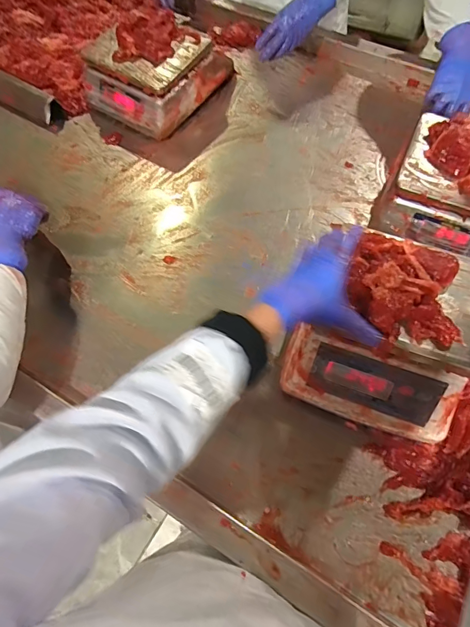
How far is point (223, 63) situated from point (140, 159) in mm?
288

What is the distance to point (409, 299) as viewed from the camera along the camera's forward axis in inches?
19.48

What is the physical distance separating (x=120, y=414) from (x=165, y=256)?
1.511 feet

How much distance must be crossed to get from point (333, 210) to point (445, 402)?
42.3cm

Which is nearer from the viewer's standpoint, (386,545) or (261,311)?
(261,311)

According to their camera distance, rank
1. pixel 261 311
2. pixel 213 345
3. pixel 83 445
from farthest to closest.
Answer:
pixel 261 311 → pixel 213 345 → pixel 83 445

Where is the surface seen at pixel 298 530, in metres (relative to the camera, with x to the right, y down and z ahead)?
(0.083, 0.281, 0.529)

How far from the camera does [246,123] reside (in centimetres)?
89.4

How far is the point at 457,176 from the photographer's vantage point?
655 mm

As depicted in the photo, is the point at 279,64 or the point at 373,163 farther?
the point at 279,64

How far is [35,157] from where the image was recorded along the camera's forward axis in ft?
2.785

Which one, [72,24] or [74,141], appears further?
[72,24]

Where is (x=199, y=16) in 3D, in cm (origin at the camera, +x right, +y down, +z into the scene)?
(-9.1, -75.8, 104.1)

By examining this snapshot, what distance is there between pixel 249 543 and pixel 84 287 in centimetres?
47.3

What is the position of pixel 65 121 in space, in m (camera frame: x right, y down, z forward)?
(-0.378, -0.428, 0.910)

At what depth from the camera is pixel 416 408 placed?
53.0 centimetres

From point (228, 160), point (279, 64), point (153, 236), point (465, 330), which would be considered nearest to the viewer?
point (465, 330)

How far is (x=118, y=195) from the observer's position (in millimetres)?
807

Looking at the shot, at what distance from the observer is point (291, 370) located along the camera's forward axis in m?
0.573

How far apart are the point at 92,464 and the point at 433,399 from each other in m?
0.427

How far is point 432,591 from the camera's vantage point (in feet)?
1.629

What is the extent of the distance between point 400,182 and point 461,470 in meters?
0.438

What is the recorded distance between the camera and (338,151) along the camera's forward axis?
84.6 cm
